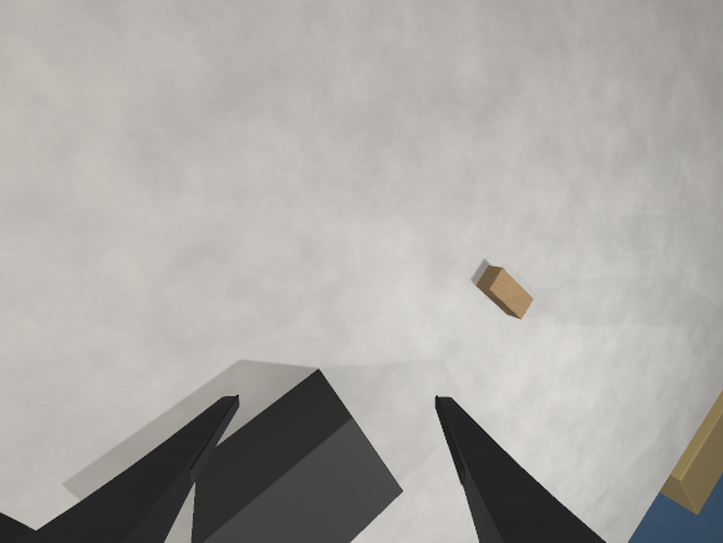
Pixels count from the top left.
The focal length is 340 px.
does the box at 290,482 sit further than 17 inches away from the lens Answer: Nope
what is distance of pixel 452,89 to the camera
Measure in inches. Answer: It's roughly 13.8 inches from the lens.
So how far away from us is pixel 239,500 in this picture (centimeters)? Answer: 23.9 centimeters, roughly.
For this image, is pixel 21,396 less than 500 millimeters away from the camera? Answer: Yep
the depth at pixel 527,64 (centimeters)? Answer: 38.5 centimeters, roughly.
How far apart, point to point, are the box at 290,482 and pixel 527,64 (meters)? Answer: I'd say 0.478 meters.
